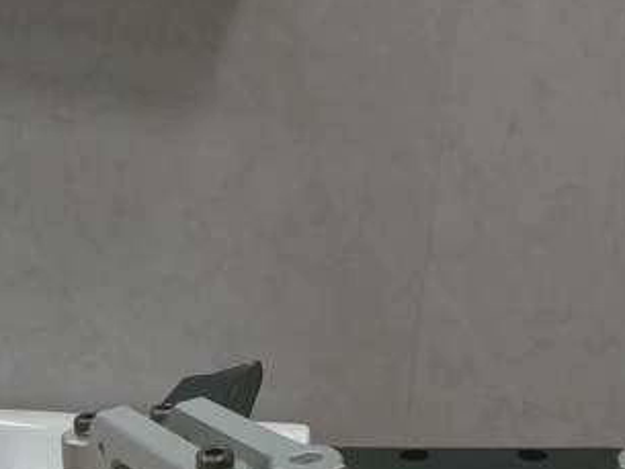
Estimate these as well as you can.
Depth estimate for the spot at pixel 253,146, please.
0.634 metres.

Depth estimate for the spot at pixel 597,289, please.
0.673 metres.

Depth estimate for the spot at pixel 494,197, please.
0.654 metres.

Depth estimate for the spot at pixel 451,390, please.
0.684 metres.

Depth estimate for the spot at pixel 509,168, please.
0.650 metres.

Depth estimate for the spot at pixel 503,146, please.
0.646 metres.

